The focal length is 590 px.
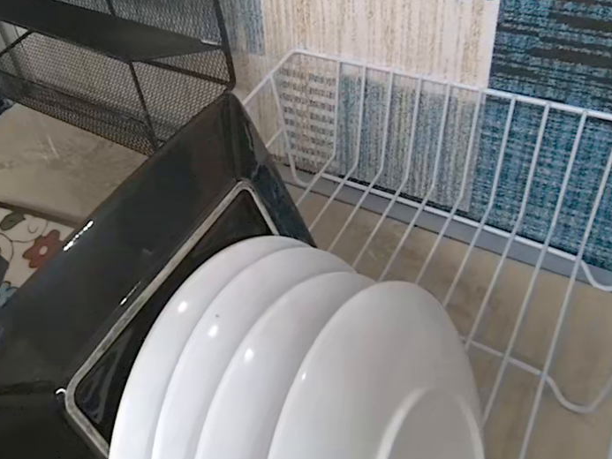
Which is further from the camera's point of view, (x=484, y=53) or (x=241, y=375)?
(x=484, y=53)

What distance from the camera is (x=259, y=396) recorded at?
0.834 feet

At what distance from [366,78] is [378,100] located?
22 millimetres

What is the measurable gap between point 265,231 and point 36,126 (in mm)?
517

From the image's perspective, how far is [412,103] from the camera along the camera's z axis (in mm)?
536

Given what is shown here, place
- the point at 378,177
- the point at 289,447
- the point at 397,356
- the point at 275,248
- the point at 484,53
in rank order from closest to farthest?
the point at 289,447 < the point at 397,356 < the point at 275,248 < the point at 484,53 < the point at 378,177

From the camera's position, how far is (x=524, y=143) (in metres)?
0.51

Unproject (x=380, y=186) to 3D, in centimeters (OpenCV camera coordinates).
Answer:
(7.0, -4.2, 60.9)

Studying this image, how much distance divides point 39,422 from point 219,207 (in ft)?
0.41

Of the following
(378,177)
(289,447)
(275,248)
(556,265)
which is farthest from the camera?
(378,177)

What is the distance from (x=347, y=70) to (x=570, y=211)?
219 mm

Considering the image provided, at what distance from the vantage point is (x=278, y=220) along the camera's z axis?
0.34 meters

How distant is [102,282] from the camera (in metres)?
0.26

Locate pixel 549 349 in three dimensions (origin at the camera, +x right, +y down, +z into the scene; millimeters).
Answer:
(168, 77, 453)

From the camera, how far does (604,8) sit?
42.0 cm

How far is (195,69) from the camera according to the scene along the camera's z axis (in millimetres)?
587

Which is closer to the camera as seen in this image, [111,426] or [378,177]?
[111,426]

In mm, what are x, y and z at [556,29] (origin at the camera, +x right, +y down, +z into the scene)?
(177, -136, 444)

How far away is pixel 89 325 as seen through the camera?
0.26 meters

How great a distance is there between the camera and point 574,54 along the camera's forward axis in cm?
44.9

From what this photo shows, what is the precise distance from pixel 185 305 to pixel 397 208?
1.097ft

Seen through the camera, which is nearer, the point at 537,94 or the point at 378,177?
the point at 537,94

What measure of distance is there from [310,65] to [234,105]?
9.82 inches
